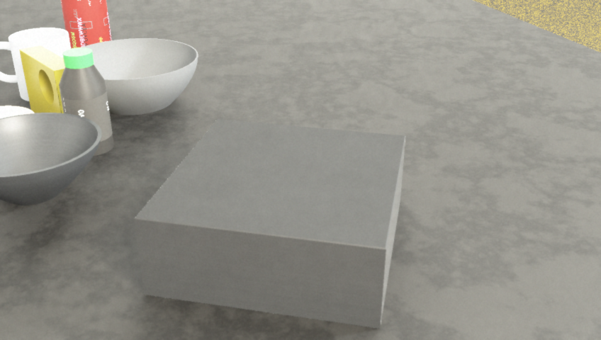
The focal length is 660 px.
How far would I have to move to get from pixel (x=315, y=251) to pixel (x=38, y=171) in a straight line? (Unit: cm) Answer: 27
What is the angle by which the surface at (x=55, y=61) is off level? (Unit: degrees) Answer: 0
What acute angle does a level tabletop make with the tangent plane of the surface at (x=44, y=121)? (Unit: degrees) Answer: 64
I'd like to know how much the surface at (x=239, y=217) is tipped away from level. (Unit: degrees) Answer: 0
